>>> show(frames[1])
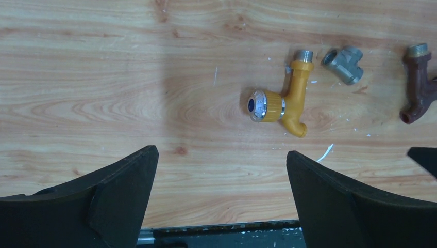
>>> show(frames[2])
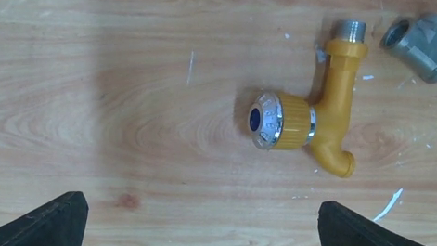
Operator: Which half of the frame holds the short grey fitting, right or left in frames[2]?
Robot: right
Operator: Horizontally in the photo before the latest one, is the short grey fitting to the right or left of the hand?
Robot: right
